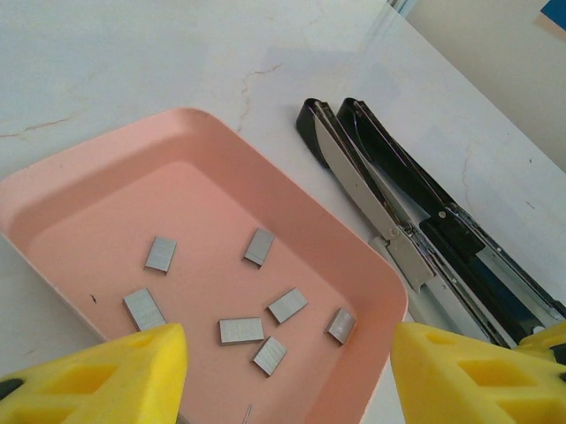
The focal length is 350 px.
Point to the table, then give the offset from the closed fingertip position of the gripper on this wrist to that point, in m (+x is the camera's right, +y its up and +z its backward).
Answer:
[132,53], offset (-0.130, 0.169, -0.199)

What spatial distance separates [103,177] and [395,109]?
35.3 cm

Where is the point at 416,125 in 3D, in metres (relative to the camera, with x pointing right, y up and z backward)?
(0.164, 0.105, -0.426)

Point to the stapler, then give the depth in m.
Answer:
[397, 222], 0.258 m

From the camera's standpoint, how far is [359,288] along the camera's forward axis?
219mm

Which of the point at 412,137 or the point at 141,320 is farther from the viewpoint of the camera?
the point at 412,137

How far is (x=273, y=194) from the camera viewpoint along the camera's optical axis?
22.3 cm

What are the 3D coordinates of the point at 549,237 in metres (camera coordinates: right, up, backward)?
(0.304, -0.029, -0.394)

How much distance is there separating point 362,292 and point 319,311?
0.096ft

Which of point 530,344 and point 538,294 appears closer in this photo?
point 530,344

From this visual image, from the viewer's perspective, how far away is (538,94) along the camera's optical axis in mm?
584

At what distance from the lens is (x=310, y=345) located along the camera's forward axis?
7.87 inches

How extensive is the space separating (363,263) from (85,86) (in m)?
0.232

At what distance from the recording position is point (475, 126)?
497 mm

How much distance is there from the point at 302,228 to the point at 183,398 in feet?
0.376

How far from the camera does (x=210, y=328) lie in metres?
0.184

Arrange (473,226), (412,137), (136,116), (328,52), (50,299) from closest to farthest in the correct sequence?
1. (50,299)
2. (136,116)
3. (473,226)
4. (412,137)
5. (328,52)

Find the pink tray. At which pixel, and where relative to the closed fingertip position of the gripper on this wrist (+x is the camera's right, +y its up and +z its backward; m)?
(80,194), offset (-0.111, 0.044, -0.091)

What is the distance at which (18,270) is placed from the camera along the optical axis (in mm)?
166

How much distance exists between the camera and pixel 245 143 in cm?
21.6
